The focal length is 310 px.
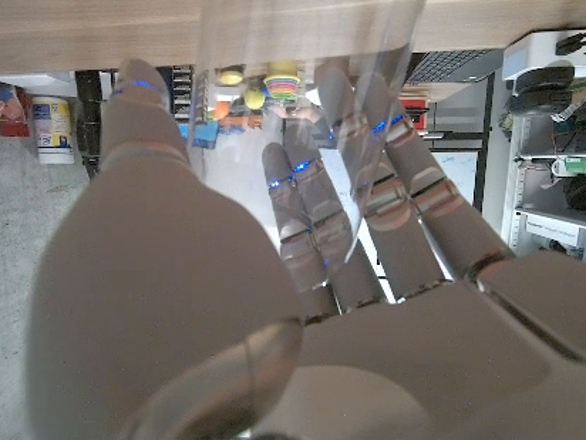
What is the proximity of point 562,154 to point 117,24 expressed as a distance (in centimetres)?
199.3

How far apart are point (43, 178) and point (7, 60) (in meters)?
0.755

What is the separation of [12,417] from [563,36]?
66.11 inches

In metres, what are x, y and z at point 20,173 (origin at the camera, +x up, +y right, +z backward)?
(0.148, -0.938, -1.060)

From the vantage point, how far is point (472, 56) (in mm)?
662

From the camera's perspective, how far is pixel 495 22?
0.416 metres

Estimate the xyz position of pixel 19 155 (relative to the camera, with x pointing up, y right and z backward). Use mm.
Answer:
(201, -939, -1056)

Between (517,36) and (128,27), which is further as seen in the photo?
(517,36)

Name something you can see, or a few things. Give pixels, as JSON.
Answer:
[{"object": "clear bottle", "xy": [312, 37]}]

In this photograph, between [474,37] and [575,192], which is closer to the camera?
[474,37]

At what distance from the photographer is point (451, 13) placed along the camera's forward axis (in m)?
0.394

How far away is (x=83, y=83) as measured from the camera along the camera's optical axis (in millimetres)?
636

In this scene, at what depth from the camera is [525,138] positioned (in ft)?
6.354

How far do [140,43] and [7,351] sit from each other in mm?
1115

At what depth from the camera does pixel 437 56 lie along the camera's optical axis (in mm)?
610

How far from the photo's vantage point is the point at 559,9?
1.272ft

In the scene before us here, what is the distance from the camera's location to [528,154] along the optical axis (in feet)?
6.268

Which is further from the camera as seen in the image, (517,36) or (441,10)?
(517,36)
